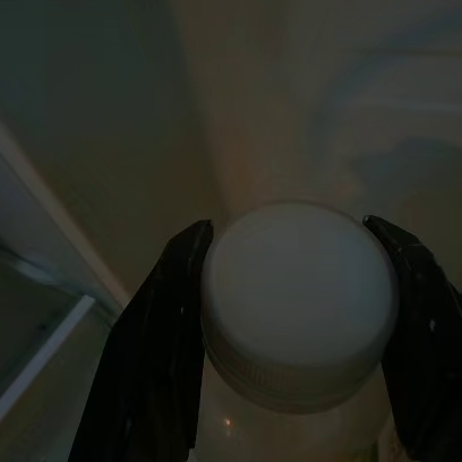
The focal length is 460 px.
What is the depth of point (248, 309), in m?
0.077
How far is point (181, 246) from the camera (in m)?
0.087
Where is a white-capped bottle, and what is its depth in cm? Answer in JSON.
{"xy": [297, 298], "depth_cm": 7.8}
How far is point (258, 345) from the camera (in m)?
0.074
